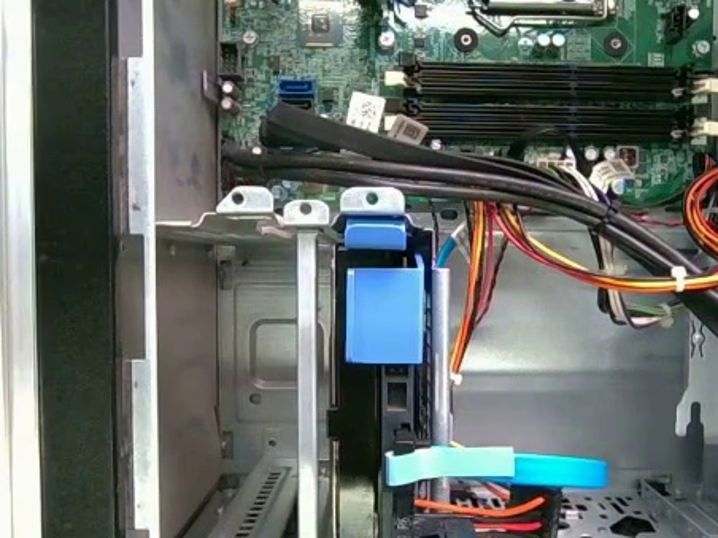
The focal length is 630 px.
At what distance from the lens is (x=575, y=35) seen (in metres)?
0.309

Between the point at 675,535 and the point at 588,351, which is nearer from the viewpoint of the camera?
the point at 675,535

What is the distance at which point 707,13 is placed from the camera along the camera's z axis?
0.308 m

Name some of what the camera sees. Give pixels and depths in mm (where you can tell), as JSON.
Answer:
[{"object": "light blue data cable", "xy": [502, 467]}, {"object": "motherboard", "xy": [536, 3], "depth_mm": 306}]

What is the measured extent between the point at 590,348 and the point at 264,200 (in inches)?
8.73

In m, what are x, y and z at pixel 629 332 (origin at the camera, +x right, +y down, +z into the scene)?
(0.145, 0.034, 0.325)

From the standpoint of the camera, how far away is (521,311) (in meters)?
0.326

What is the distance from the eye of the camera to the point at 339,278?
174mm

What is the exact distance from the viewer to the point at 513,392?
325mm

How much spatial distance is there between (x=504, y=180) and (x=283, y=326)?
0.468ft

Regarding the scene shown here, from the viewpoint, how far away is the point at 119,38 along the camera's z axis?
0.162 metres

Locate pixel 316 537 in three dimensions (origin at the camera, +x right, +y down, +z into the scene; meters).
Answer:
(-0.012, 0.076, 0.176)

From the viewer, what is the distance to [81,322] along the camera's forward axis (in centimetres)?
15.7

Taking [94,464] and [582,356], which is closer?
[94,464]

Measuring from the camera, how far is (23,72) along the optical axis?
0.338 m

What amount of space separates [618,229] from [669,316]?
70 millimetres

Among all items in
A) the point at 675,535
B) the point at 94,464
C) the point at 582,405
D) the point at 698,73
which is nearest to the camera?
the point at 94,464

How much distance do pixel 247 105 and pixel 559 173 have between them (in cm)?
15.3
